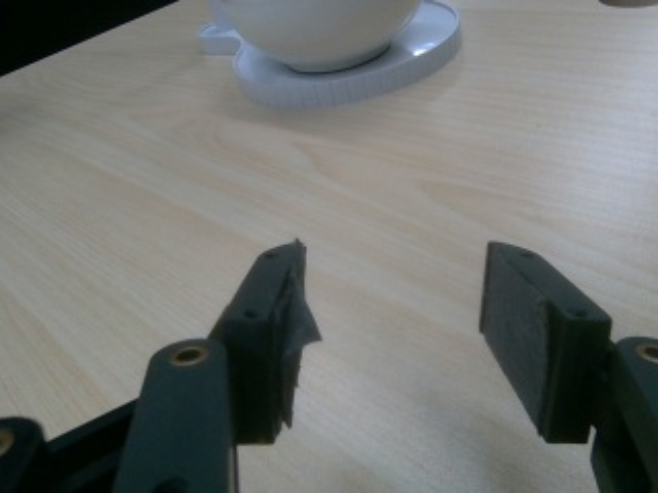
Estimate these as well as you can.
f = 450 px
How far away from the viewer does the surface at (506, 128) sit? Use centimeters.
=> 21.9 centimeters
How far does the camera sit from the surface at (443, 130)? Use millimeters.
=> 230 millimeters
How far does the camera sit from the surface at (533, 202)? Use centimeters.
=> 17.7 centimeters
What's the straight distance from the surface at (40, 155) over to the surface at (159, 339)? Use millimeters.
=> 231 millimeters
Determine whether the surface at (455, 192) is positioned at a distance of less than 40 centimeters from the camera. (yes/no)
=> yes
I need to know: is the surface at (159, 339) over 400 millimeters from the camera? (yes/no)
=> no
